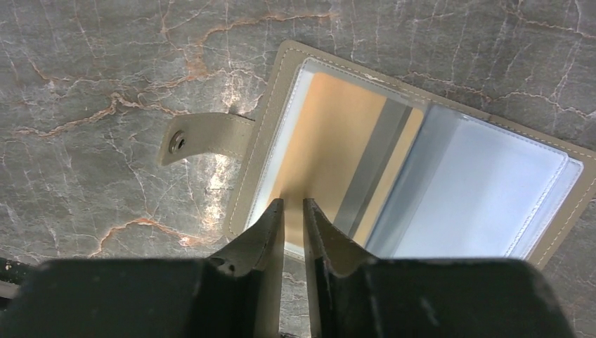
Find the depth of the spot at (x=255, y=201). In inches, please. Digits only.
6.2
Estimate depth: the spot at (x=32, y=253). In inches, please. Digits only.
7.1
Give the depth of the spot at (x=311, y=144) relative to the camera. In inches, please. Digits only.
5.7
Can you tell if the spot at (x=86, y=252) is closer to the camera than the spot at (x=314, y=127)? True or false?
False
